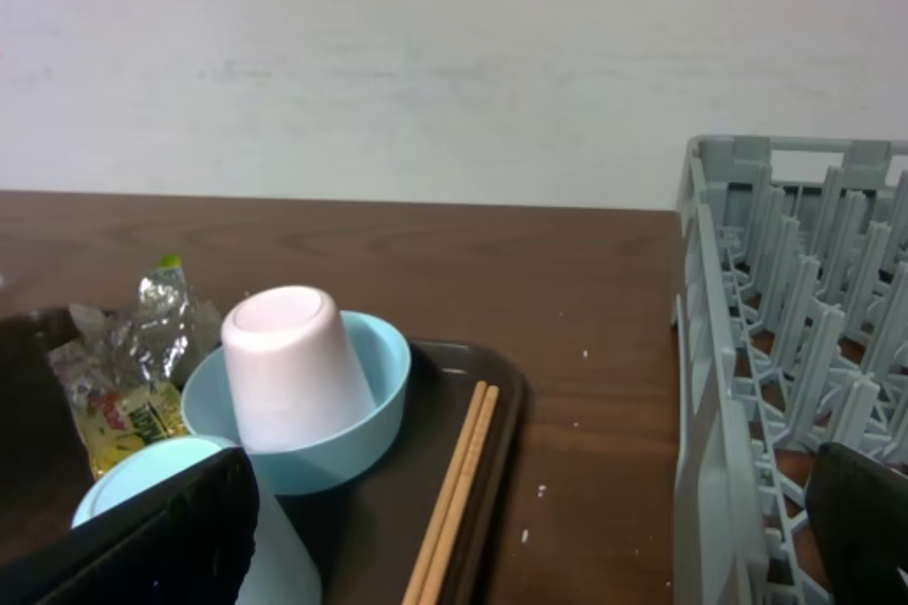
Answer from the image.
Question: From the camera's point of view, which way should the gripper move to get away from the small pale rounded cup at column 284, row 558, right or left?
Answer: right

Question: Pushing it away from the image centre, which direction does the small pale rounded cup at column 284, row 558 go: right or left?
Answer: left

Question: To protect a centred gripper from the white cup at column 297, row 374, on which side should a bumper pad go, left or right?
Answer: left

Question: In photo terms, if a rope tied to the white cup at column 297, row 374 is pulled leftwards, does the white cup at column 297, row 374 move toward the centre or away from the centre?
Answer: away from the centre

